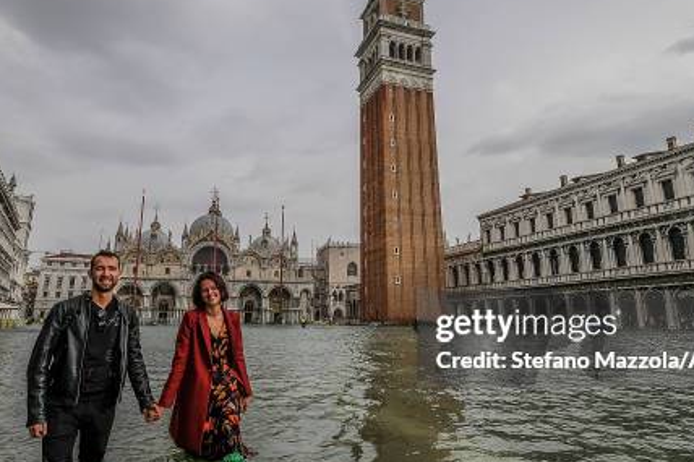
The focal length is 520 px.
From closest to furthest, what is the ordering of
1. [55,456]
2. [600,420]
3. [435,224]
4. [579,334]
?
[55,456] → [600,420] → [579,334] → [435,224]

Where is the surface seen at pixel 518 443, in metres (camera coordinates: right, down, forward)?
(1.76, 2.19, 5.40)

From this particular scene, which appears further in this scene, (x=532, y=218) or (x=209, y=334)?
(x=532, y=218)

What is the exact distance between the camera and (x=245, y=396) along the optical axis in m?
4.24

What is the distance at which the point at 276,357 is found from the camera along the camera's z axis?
16.3 metres

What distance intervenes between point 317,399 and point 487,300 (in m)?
42.8

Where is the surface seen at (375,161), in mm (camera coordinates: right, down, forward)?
(2963, -7429, 54868)

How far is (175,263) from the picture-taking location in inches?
2964

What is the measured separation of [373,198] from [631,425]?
48896 millimetres

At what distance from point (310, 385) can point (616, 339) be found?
772 inches

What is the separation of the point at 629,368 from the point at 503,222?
118 feet

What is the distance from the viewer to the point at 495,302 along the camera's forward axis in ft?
156

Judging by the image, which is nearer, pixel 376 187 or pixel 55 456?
pixel 55 456

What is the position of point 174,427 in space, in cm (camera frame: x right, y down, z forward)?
(-141, 159, 414)

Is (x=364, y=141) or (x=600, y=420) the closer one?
(x=600, y=420)

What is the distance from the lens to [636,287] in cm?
3465

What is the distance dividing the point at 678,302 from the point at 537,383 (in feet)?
92.1

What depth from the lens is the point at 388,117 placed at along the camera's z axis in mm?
53895

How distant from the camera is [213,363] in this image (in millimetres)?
4073

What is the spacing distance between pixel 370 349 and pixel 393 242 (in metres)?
31.6

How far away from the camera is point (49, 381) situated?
11.6 feet

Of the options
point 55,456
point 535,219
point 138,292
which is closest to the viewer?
point 55,456

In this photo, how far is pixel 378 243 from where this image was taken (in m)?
52.8
